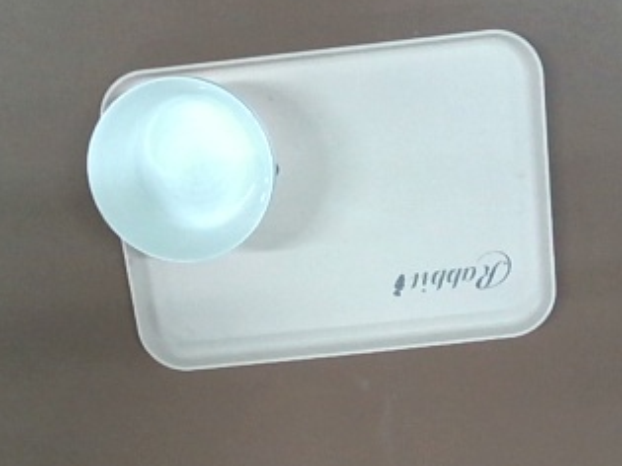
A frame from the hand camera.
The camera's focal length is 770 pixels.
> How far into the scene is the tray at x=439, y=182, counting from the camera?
54.3 centimetres
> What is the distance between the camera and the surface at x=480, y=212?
54.7 centimetres
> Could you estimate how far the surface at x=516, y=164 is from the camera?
53.7 centimetres
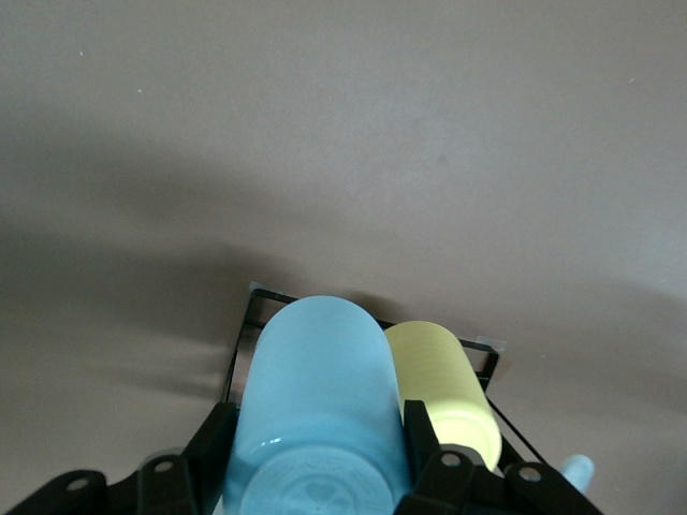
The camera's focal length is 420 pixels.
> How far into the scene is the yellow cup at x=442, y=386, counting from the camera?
22.5 centimetres
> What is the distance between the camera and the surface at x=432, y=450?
12.1 centimetres
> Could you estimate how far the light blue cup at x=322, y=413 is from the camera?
12.4 centimetres
